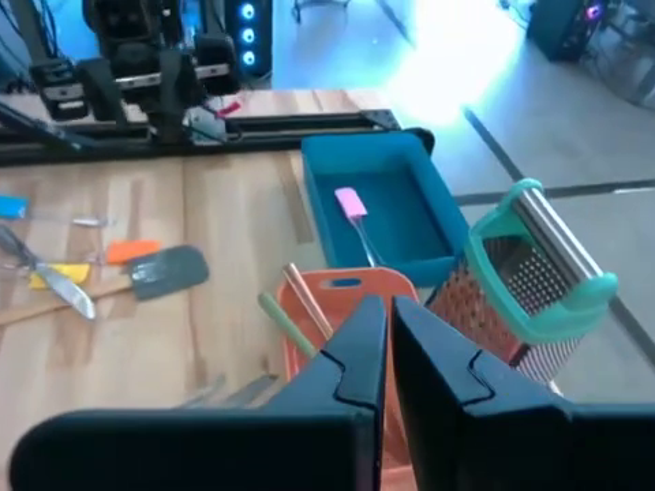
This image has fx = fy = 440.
the depth at the point at x=602, y=98?
1) 193.8 in
2) 112.8 in
2
the depth at the point at x=652, y=77?
1) 33.8 in
2) 61.0 in
3) 18.7 in
4) 110.0 in
4
the depth at the point at x=581, y=250?
1) 26.1 in
2) 12.0 in
3) 17.7 in
2
the depth at the point at x=8, y=218?
1) 11.2 in
2) 23.0 in
2
